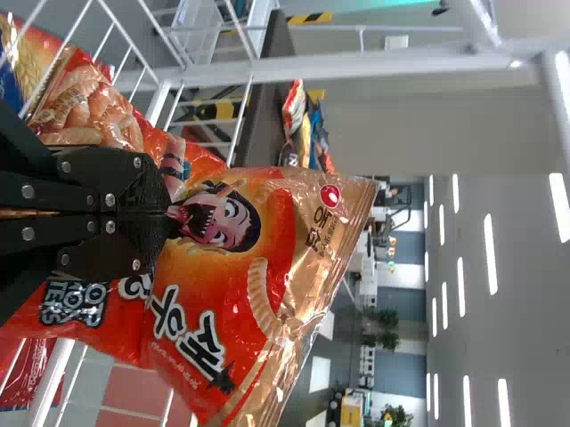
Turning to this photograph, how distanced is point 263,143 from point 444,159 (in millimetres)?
1366

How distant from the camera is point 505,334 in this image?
4253 millimetres

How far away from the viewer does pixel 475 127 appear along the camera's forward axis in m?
1.837

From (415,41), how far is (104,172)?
1.908 metres

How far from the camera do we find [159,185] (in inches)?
6.39

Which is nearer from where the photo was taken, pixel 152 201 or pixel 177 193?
pixel 152 201

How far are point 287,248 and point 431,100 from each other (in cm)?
181.7

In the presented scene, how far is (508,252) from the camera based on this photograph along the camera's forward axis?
14.086ft

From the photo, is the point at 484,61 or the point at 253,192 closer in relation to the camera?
the point at 253,192

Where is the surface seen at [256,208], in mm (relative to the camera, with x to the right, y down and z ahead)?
(-17, -1, 185)

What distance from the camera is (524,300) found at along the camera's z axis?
3.797 m

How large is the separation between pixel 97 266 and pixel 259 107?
105.6cm

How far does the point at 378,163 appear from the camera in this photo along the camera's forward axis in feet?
7.256

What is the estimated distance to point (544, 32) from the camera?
1.597m

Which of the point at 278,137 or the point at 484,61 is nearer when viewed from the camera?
the point at 484,61

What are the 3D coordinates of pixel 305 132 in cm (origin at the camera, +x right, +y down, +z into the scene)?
(6.6, -30.8, 137.4)

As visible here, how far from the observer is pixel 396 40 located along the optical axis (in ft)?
5.801

